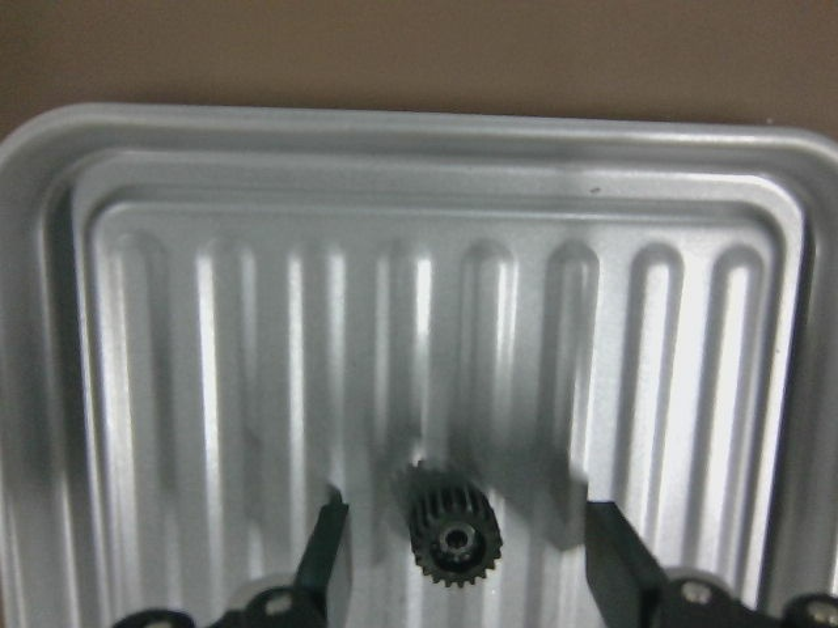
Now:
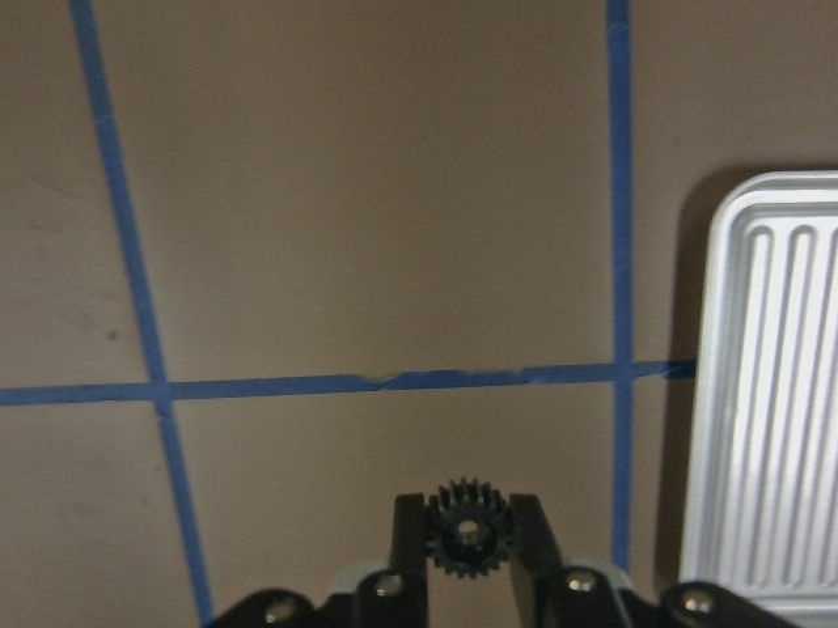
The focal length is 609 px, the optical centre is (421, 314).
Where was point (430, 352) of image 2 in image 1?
out of view
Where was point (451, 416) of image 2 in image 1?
out of view
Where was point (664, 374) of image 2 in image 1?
out of view
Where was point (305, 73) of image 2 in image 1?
out of view
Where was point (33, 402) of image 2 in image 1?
out of view
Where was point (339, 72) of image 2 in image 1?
out of view
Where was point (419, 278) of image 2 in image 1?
out of view
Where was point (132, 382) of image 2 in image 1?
out of view
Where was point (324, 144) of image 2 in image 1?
out of view
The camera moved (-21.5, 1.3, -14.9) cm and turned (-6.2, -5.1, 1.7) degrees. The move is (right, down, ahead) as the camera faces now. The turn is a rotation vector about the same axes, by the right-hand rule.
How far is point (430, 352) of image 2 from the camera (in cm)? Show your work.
In image 1: out of view, so can't triangulate
Depth by eye ≈ 31.1 cm
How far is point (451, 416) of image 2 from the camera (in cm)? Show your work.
In image 1: out of view, so can't triangulate
Depth by eye ≈ 32.1 cm
